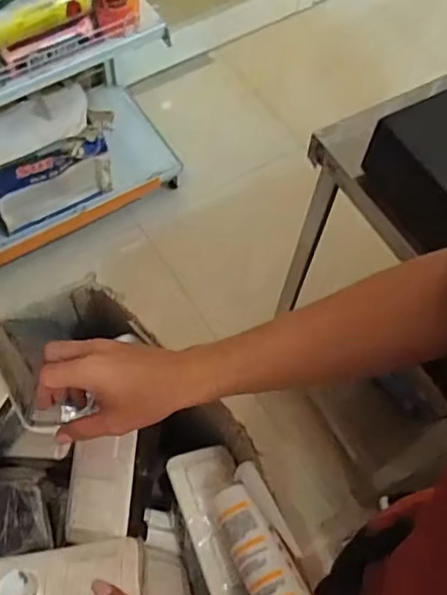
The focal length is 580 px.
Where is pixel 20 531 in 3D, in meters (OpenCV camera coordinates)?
(-0.195, 0.225, 0.513)

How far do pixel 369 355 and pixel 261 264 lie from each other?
1.828 m

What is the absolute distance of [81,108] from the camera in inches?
62.78

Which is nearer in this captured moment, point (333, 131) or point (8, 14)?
point (333, 131)

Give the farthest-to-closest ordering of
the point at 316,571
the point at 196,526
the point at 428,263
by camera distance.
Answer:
the point at 316,571 → the point at 196,526 → the point at 428,263

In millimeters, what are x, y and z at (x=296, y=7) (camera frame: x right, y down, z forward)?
(284, -1195, 2705)

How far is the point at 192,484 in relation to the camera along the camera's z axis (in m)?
0.557

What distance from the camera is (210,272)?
2214 mm

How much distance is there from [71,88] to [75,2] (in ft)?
0.709

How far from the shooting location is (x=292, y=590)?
0.462 meters

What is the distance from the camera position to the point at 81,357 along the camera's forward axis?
0.460m

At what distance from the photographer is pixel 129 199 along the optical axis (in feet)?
6.147

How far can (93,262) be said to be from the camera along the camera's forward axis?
6.423 feet

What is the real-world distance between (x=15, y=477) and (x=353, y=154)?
699 mm

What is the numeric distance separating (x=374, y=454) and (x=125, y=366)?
989mm

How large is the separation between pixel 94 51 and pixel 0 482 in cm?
116.7

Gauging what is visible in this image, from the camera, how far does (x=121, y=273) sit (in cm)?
205.6

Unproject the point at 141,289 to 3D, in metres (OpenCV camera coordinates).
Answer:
(-0.307, -0.022, 2.127)

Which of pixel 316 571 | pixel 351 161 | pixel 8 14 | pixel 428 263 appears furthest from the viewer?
pixel 316 571

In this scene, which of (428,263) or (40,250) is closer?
(428,263)

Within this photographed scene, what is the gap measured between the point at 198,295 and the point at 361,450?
104.9 centimetres

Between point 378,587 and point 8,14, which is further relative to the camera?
point 8,14

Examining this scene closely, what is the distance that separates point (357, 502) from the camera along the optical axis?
4.625 feet
